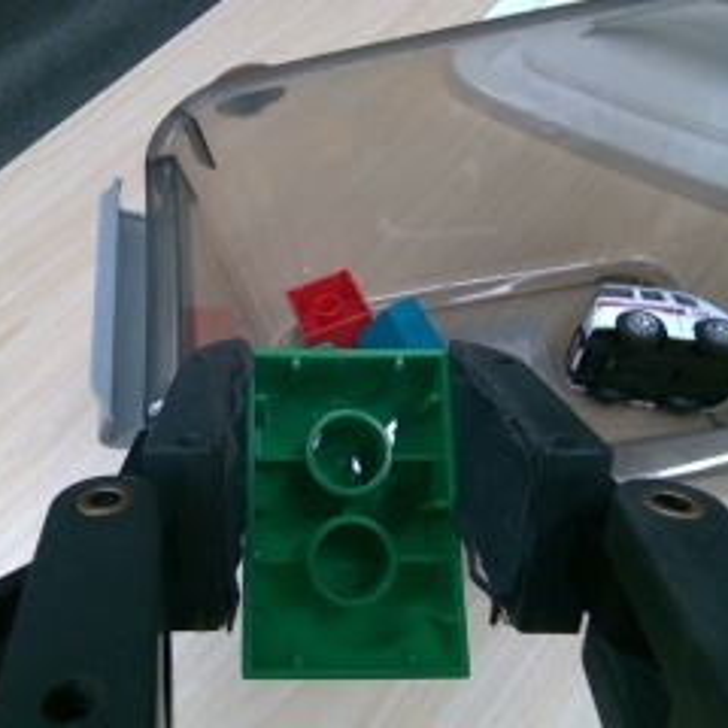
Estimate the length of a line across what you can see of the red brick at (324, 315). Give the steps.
Physical size ≈ 3.2 cm
Edge pixels: (298, 326), (363, 300)
Apparent size = √((363 - 298)² + (326 - 300)²) = 70 px
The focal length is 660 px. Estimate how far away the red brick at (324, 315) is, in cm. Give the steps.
Distance from the camera = focal length × physical size / apparent size = 660 × 3.2 / 70 = 30.2 cm
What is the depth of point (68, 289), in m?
0.37
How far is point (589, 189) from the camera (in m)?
0.34
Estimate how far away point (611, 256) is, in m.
0.32
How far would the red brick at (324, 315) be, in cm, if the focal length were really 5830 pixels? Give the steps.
Distance from the camera = focal length × physical size / apparent size = 5830 × 3.2 / 70 = 266.5 cm
